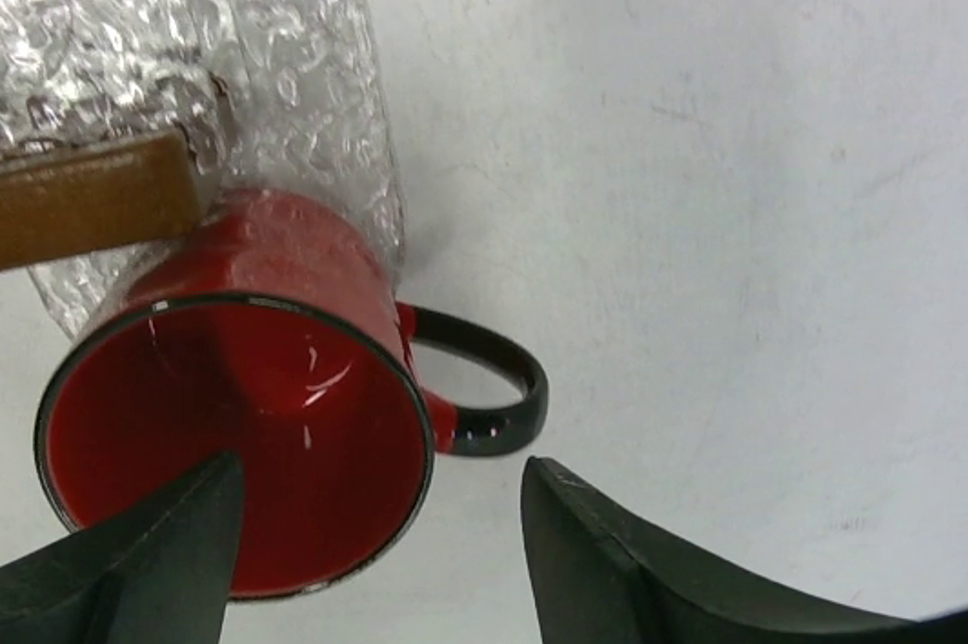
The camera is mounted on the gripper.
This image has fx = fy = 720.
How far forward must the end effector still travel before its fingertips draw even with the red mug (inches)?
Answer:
3.1
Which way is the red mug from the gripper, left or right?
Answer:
left
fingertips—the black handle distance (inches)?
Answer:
1.4
